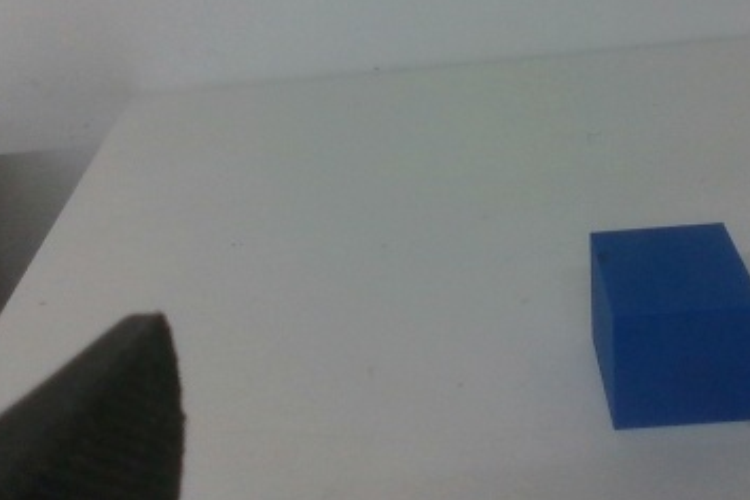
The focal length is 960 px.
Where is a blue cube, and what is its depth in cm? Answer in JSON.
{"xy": [681, 323], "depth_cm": 32.5}
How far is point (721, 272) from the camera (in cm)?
34.0
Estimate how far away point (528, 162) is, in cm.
53.2
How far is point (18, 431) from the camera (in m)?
0.09
